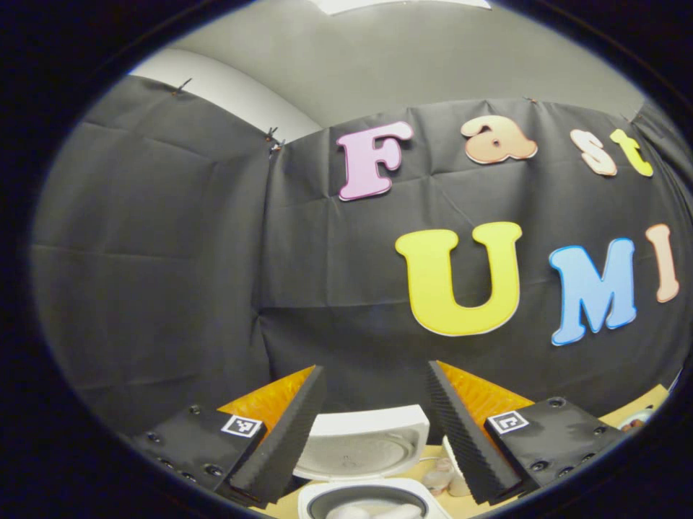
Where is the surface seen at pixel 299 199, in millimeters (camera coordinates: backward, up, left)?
(-876, 270, 189)

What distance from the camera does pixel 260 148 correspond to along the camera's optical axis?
3.035 ft

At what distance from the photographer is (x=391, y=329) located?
63.4 centimetres

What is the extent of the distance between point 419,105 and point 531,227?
74.7cm

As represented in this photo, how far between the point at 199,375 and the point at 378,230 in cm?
78.7

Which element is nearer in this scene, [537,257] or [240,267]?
[537,257]

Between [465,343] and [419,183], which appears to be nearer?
[465,343]

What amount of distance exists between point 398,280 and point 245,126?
3.337 feet

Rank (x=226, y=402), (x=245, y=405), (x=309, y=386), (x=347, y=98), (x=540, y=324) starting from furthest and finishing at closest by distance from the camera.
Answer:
1. (x=347, y=98)
2. (x=226, y=402)
3. (x=540, y=324)
4. (x=309, y=386)
5. (x=245, y=405)

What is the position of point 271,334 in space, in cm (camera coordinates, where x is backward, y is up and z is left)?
(-78.0, -30.8, 28.5)

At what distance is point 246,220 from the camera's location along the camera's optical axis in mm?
828

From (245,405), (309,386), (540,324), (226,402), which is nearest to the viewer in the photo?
(245,405)

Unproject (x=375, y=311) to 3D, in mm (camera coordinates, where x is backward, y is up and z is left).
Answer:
(-663, -174, -83)

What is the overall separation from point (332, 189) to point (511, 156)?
673 millimetres

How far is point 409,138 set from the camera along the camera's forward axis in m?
0.754

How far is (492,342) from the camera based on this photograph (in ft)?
1.657

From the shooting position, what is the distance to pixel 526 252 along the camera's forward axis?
0.506m

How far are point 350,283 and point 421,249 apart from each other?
24.7cm

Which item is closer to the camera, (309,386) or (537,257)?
(309,386)

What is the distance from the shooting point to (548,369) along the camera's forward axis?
0.396 meters

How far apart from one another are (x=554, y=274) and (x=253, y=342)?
1011mm

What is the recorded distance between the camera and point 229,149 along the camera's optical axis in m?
0.761

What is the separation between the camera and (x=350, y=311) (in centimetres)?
69.3
